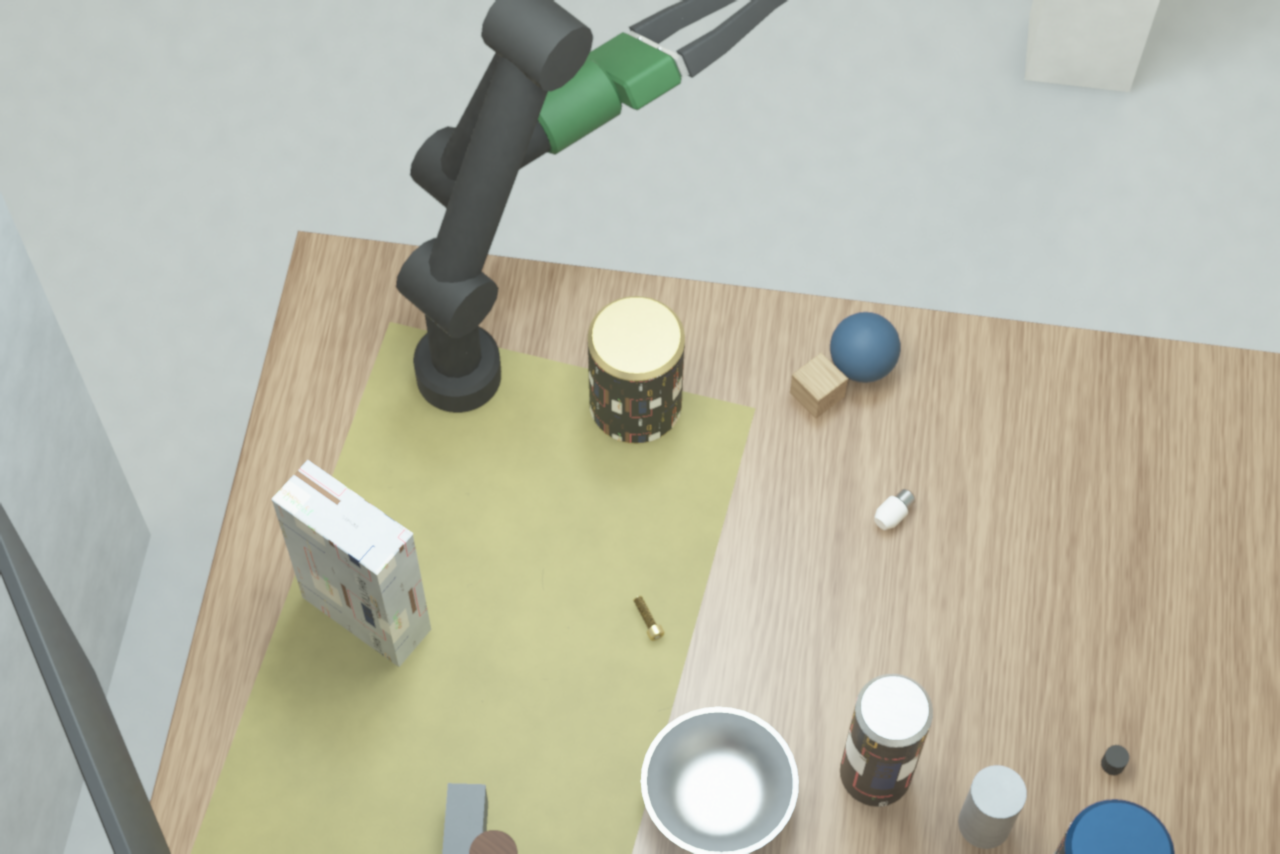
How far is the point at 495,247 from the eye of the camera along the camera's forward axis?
2658 millimetres

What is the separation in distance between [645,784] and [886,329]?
0.41 m

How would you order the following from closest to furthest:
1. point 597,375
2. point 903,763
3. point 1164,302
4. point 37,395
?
point 903,763, point 597,375, point 37,395, point 1164,302

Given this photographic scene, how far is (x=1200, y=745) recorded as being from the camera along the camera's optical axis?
1632 mm

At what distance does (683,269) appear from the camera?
2.65m

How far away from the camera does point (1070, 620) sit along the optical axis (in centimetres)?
167.9

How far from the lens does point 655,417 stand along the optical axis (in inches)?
67.38

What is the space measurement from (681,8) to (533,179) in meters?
0.96

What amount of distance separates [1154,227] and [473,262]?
130.2cm

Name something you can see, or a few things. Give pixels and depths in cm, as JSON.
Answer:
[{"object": "bowl", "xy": [719, 781], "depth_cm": 161.1}, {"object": "ball", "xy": [865, 347], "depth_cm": 173.0}]

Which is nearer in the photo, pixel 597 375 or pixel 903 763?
pixel 903 763

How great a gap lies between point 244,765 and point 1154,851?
0.65m

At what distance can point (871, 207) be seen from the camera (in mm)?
2689

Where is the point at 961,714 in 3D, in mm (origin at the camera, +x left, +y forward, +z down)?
(-239, 1642, 214)

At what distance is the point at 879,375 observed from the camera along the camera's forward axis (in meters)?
1.75

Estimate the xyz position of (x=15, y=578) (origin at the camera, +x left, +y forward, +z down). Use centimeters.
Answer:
(33.5, 118.4, 8.1)

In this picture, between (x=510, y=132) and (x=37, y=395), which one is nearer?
(x=510, y=132)

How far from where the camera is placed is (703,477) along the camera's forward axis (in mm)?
1734
